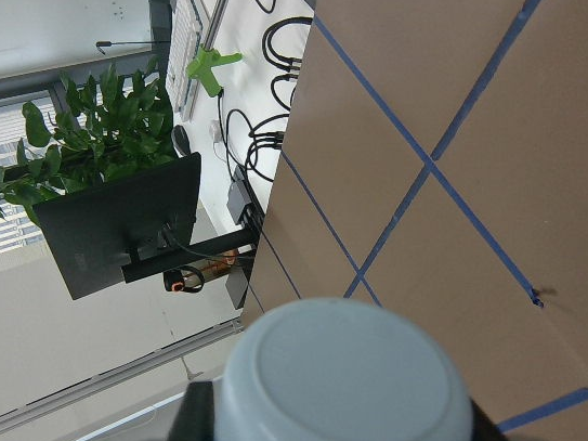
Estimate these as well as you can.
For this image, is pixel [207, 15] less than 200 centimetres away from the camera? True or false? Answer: True
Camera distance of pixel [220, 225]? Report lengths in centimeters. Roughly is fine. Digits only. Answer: 150
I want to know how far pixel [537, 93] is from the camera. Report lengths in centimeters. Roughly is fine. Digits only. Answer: 38
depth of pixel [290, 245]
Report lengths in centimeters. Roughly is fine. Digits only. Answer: 89
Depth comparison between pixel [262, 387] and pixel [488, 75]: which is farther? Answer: pixel [488, 75]
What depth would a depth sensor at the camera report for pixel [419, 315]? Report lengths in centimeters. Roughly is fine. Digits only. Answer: 60
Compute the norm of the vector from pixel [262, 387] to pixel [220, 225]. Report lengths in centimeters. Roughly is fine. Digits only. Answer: 141
